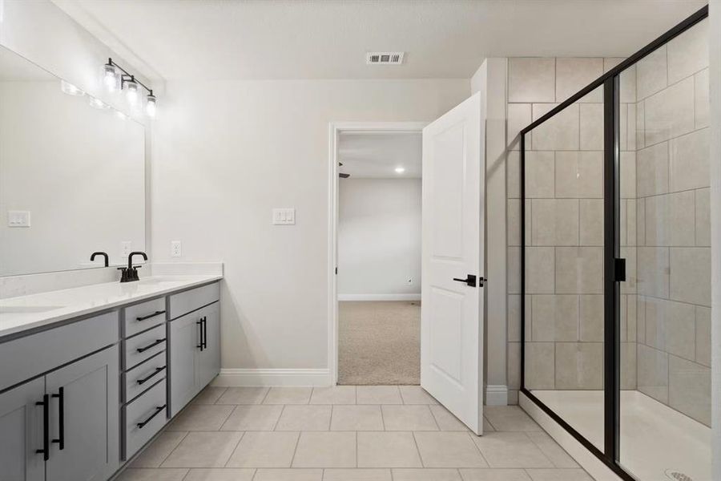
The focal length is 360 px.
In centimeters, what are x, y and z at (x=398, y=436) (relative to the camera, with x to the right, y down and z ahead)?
(22, 115, 213)

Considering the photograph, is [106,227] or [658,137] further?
[106,227]

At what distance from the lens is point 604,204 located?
71.0 inches

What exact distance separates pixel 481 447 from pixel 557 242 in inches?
53.8

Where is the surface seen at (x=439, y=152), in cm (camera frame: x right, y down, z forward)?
(56, -62, 257)

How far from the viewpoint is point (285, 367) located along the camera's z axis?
9.38 feet

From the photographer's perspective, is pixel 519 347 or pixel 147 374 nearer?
pixel 147 374

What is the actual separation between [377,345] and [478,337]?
2018 millimetres

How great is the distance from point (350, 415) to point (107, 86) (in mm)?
2685

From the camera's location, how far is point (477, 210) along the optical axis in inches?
84.7

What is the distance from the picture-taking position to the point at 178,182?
286 cm

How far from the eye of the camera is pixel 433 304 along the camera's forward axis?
2.66 meters

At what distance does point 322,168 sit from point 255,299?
116cm

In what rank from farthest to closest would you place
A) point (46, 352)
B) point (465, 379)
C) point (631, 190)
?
1. point (465, 379)
2. point (631, 190)
3. point (46, 352)

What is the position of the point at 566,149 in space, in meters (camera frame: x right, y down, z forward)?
(1.32, -0.58, 2.33)

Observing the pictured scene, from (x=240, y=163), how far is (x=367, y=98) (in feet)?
3.70

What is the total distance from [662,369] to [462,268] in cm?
116

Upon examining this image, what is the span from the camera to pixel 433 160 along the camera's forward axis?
104 inches

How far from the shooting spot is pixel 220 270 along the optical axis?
285 cm

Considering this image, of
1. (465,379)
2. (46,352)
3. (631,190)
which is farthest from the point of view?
(465,379)

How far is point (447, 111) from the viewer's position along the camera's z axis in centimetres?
287

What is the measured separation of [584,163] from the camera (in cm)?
223

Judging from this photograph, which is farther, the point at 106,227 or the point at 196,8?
the point at 106,227
